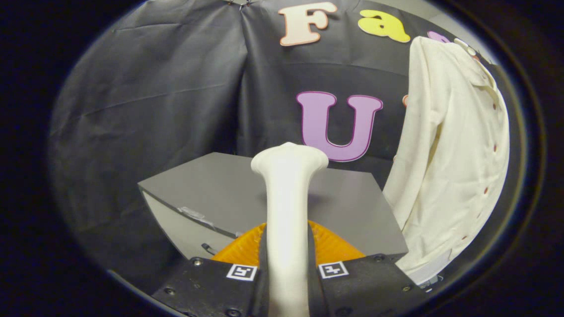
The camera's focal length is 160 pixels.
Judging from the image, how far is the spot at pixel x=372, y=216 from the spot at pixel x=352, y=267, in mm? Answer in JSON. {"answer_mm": 211}
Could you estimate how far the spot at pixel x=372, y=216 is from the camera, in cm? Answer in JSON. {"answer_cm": 23}
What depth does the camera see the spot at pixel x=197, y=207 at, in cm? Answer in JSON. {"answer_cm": 24}
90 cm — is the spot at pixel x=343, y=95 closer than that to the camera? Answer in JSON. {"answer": true}
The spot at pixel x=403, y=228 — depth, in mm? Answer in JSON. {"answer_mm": 191}
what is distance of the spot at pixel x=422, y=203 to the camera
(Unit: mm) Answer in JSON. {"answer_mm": 171}
